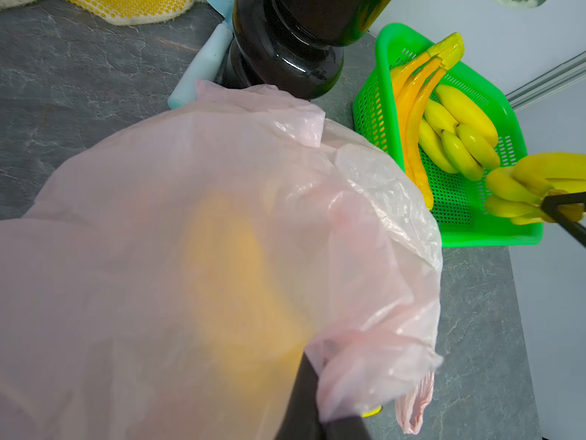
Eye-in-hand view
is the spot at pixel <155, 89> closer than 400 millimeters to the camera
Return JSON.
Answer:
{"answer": true}
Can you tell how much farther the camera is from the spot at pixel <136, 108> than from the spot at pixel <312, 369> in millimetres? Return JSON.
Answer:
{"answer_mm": 163}
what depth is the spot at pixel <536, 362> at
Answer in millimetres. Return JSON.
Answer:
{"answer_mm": 488}
